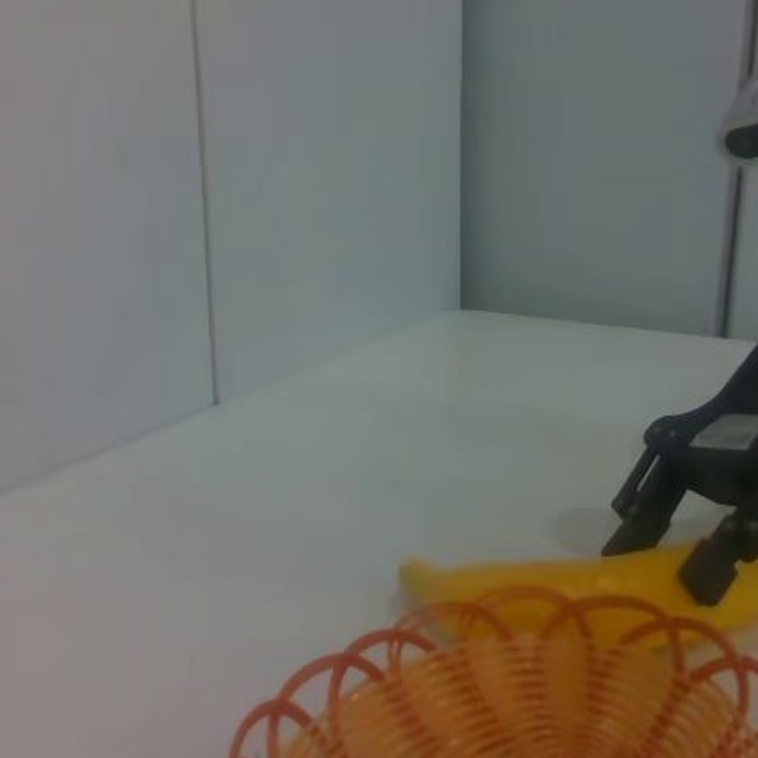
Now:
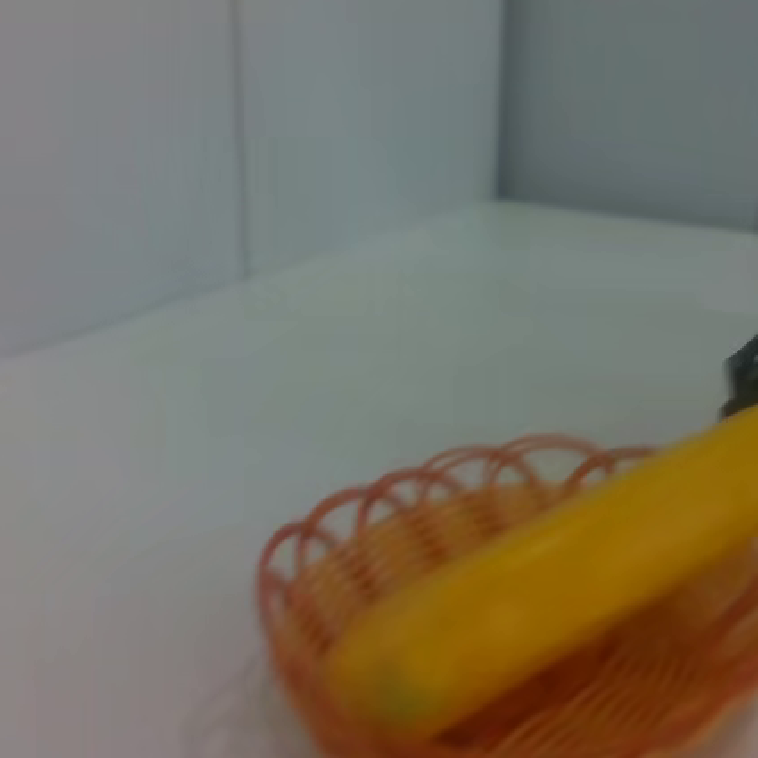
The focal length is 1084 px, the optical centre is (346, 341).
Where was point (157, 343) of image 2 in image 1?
[125, 483]
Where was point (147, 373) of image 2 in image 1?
[115, 517]
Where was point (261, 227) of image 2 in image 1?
[227, 355]
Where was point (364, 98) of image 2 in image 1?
[324, 223]
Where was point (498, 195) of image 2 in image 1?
[461, 305]
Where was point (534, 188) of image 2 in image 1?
[495, 296]
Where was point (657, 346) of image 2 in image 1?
[624, 463]
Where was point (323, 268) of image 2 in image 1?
[291, 391]
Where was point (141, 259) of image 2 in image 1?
[107, 397]
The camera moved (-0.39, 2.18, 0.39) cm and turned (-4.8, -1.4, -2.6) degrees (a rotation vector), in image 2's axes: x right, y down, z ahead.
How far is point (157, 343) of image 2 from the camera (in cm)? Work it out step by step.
Same point in image 1: (125, 483)
Lens distortion: small
With the camera's turn undone = (125, 483) rotated by (4.8, 1.4, 2.6) degrees = (150, 382)
Disparity in y = 382 − 343 = 39 px
Pixels from centre = 382 − 341 = 41 px
Depth = (focal length × move down − pixels from centre × move ahead) ÷ disparity = (1084 × 2.18 − 41 × 0.39) ÷ 39 = (2363.12 − 15.99) ÷ 39 = 2347.13 ÷ 39 = 60.2 cm
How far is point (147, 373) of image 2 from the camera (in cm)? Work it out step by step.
Same point in image 1: (115, 517)
Lens distortion: small
With the camera's turn undone = (115, 517) rotated by (4.8, 1.4, 2.6) degrees = (139, 414)
Disparity in y = 414 − 373 = 41 px
Pixels from centre = 414 − 341 = 73 px
Depth = (focal length × move down − pixels from centre × move ahead) ÷ disparity = (1084 × 2.18 − 73 × 0.39) ÷ 41 = (2363.12 − 28.47) ÷ 41 = 2334.65 ÷ 41 = 56.9 cm
